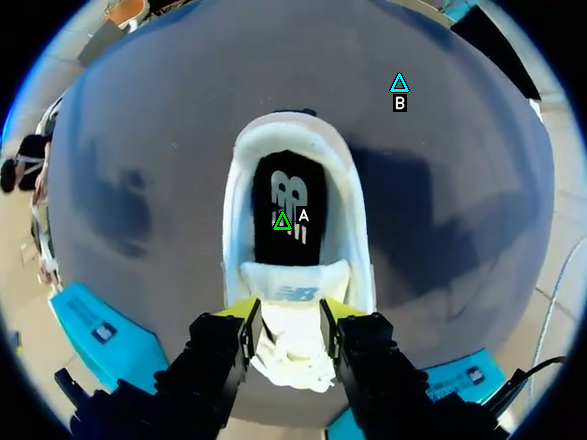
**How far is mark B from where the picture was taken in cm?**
15.2 cm.

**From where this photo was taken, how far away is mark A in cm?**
15.5 cm.

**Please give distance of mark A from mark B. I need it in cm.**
20.6 cm.

